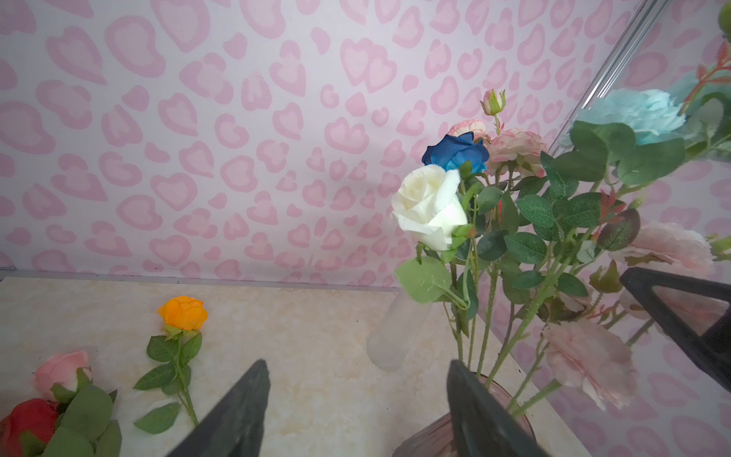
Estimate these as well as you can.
<question>How wide is the white rose located at [427, 208] from the gripper's point of view? Roughly is fine. Say it as you would aloud.</question>
<answer>fifty-two millimetres</answer>
<question>Work out how far the white rose located at [427, 208] is from the camera's viewpoint. Roughly is fine. Say it as you would aloud.</question>
<answer>one hundred sixty-six millimetres</answer>
<question>What's the range from the camera to the blue rose located at [458, 149]? Roughly is fine. Say it as you would aloud.</question>
<answer>two hundred seventy-one millimetres</answer>
<question>The pink peony located at [587, 354] and the orange rose located at [184, 313]: which one is nearer to the camera?</question>
<answer>the pink peony</answer>
